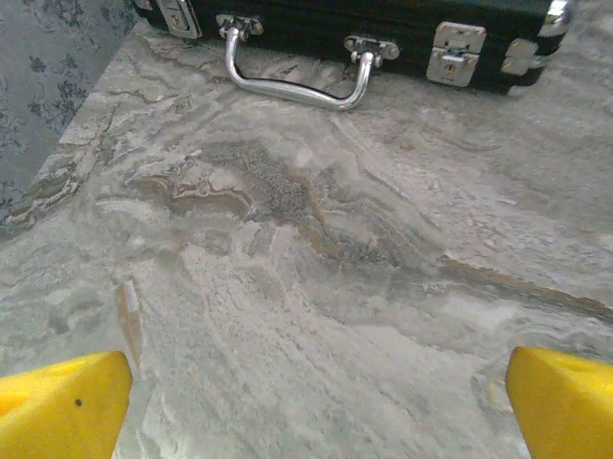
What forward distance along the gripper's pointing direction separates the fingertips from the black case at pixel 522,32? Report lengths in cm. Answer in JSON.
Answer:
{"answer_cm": 15.6}
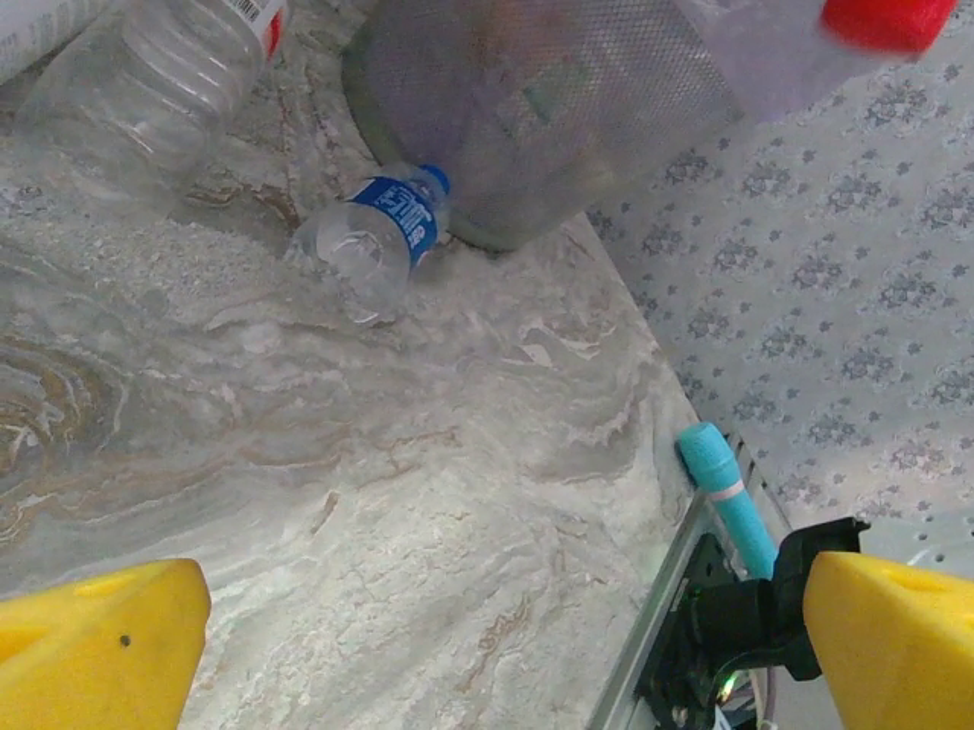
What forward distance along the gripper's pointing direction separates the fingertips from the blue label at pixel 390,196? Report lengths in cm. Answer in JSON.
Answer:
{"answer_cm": 26.4}
